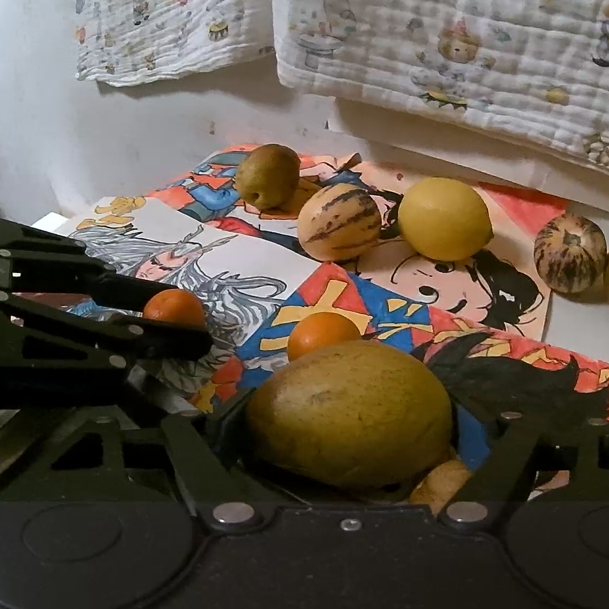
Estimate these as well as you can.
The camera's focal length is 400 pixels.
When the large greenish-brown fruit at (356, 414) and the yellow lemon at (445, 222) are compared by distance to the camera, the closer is the large greenish-brown fruit.
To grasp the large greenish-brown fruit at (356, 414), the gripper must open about 61 mm.
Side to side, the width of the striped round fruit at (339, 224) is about 52 mm.
